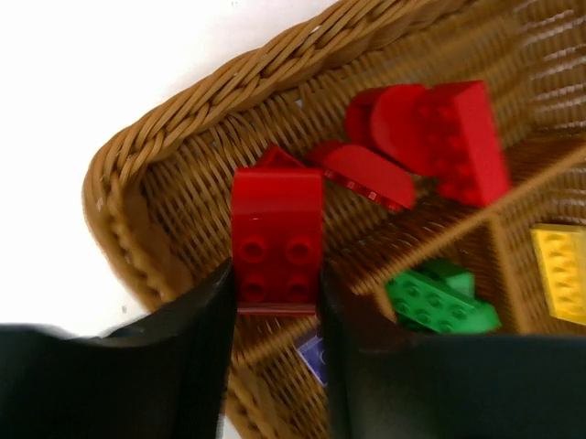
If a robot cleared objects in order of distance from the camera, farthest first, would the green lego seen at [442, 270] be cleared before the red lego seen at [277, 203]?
Yes
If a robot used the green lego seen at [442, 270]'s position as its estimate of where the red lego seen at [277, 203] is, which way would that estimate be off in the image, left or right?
Right
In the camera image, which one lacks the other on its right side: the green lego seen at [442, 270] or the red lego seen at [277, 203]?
The green lego
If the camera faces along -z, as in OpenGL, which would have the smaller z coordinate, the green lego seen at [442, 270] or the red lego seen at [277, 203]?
The green lego
